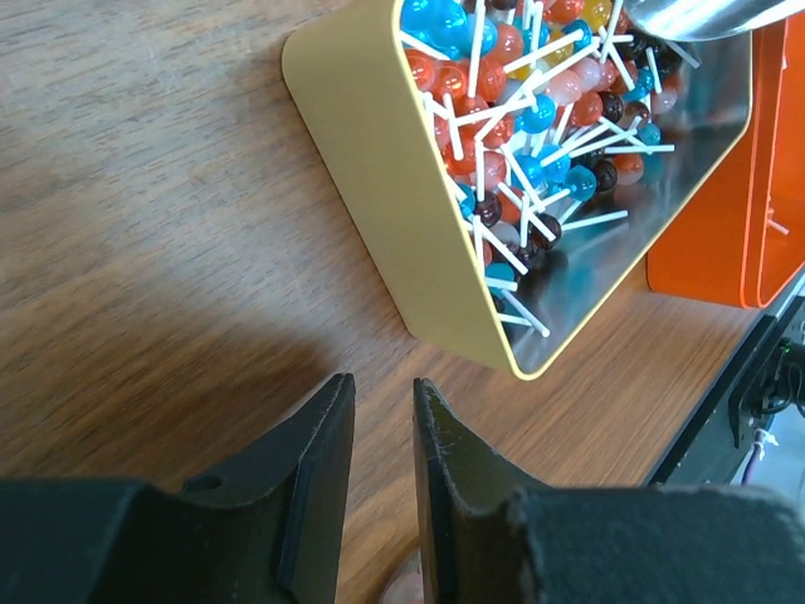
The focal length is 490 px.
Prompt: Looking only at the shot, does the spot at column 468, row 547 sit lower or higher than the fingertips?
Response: Lower.

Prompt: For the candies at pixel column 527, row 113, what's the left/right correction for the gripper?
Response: 5.3 cm to the right.

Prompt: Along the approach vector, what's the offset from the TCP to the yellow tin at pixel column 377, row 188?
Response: 3.1 cm.

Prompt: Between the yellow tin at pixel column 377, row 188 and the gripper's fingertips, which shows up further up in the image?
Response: The yellow tin at pixel column 377, row 188.

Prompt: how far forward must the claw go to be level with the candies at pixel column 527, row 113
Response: 9.7 cm.

